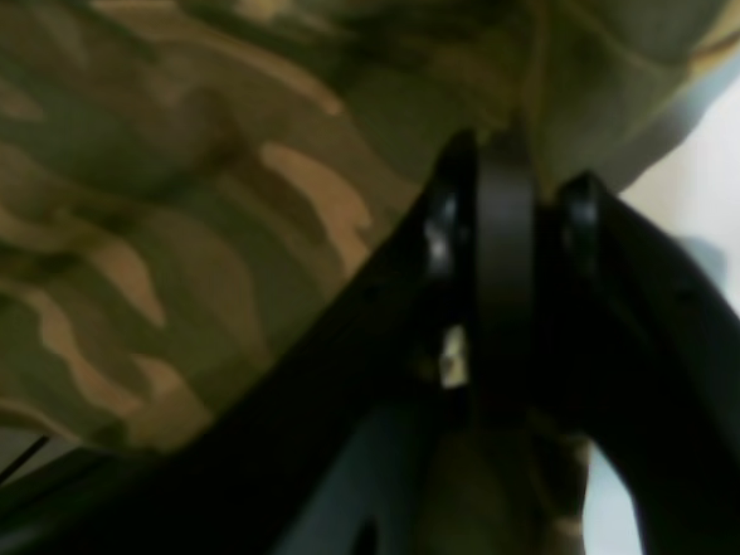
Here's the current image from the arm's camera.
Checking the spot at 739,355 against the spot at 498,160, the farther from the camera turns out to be the spot at 498,160.
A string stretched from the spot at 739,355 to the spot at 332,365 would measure 0.042 m.
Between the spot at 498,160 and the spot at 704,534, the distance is 0.052 m.
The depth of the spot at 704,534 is 0.061 m.
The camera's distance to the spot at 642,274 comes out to 0.078 m.
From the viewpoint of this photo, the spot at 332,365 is 0.076 m away.
